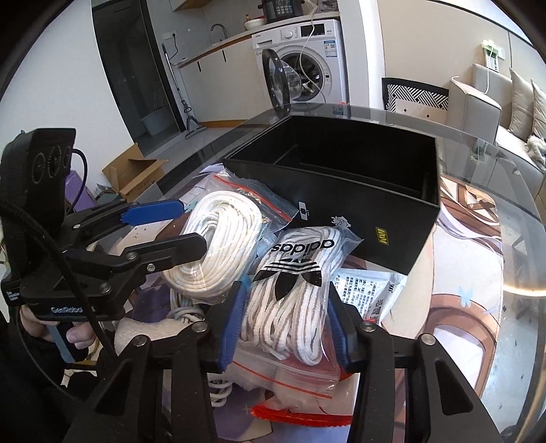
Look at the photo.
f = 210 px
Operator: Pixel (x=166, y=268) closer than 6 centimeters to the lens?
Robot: No.
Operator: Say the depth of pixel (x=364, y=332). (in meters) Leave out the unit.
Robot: 0.073
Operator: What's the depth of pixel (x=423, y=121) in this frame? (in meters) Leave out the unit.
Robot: 0.380
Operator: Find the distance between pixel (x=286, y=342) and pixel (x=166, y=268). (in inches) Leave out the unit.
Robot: 3.2
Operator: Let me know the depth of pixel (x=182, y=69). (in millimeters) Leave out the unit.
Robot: 1512
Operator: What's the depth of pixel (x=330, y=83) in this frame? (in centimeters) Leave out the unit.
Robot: 97.7
